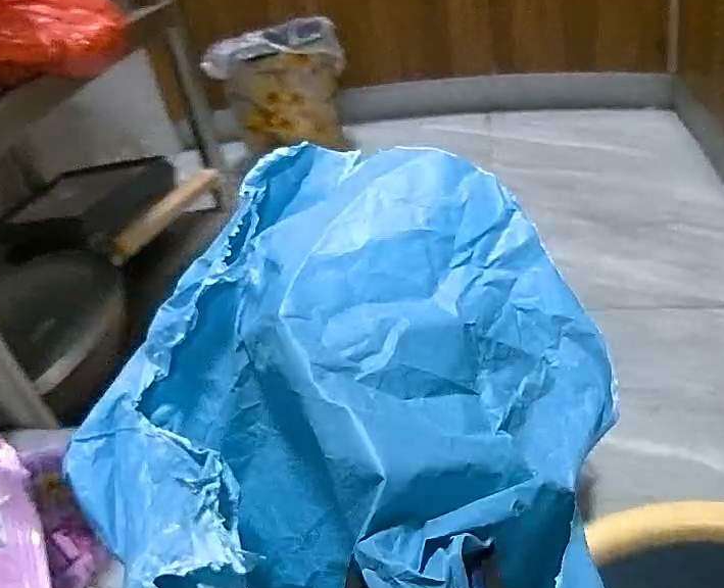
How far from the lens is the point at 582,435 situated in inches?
5.03

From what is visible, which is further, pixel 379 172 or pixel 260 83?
pixel 260 83

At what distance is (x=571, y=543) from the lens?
12.0 centimetres

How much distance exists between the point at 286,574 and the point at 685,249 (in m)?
0.933

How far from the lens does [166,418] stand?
153 millimetres

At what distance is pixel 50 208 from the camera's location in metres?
0.863

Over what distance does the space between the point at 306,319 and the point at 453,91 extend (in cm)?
138.1

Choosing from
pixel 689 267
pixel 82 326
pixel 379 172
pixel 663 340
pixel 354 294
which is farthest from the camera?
pixel 689 267

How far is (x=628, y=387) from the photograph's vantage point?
2.265 ft

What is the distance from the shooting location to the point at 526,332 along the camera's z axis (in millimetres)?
138

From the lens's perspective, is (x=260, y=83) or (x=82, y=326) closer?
(x=82, y=326)

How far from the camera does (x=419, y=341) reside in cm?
12.6

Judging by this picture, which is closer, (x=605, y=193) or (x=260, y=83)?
(x=605, y=193)

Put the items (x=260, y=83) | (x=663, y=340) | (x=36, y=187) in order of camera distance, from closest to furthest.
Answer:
(x=663, y=340), (x=36, y=187), (x=260, y=83)

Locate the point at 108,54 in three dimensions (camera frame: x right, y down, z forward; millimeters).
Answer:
(-271, -263, 603)

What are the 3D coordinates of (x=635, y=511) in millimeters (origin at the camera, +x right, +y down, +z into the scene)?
(138, 107, 282)

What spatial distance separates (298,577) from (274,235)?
0.082 metres

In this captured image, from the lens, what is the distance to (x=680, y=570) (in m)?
0.281

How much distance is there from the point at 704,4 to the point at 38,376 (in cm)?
122.6

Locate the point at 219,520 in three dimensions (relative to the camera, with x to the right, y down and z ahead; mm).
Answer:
(-31, 47, 125)

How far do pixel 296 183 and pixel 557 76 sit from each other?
1338 mm

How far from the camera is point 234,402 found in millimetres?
145

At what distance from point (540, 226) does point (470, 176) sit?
0.890 metres
